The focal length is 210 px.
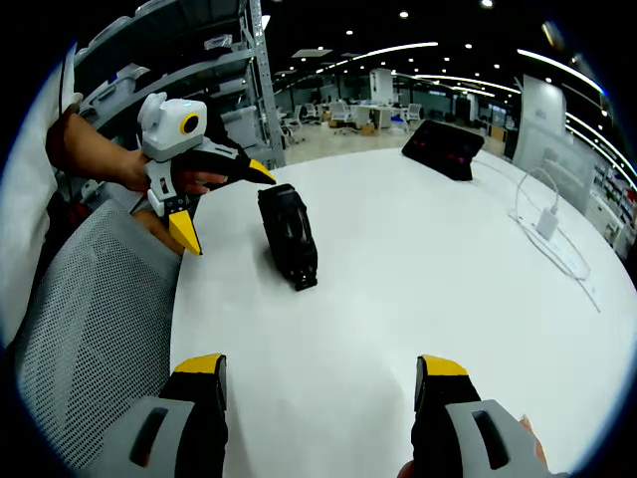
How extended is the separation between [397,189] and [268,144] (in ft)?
3.230

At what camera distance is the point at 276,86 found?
13.333ft

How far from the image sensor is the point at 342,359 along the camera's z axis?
0.156m

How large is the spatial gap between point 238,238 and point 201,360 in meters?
0.237

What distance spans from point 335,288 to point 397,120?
479.9 centimetres

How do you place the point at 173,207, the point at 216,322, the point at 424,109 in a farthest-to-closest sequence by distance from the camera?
the point at 424,109, the point at 216,322, the point at 173,207

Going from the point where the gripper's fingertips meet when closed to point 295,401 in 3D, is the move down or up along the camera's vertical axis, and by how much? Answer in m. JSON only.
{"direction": "down", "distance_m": 0.052}

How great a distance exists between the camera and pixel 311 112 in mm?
4428

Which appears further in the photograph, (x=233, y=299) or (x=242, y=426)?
(x=233, y=299)

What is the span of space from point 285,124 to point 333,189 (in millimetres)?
4303

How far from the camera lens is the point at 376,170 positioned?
43.9 cm

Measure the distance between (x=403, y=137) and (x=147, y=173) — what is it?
4.080m

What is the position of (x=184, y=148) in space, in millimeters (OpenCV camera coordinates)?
(-162, -124, 189)

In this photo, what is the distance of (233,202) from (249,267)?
214 mm

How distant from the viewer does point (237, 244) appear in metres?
0.287

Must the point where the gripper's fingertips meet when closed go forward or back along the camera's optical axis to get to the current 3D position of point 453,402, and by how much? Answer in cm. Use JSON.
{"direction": "back", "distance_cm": 7.2}

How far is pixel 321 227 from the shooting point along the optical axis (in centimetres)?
29.3

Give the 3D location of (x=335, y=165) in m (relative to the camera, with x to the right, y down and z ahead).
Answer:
(0.037, -0.215, 0.485)

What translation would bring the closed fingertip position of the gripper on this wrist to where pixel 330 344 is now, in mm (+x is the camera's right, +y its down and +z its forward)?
(4, 16, 42)

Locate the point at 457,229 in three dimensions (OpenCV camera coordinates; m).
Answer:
(0.202, -0.035, 0.264)

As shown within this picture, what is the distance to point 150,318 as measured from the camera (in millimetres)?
191

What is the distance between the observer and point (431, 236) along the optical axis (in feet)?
0.843

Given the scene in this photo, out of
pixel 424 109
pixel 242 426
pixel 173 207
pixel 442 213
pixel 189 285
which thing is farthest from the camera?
pixel 424 109

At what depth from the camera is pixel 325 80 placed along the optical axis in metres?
4.170

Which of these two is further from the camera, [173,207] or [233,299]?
[233,299]

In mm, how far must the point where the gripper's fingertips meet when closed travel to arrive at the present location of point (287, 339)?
62

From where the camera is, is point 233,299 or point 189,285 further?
point 189,285
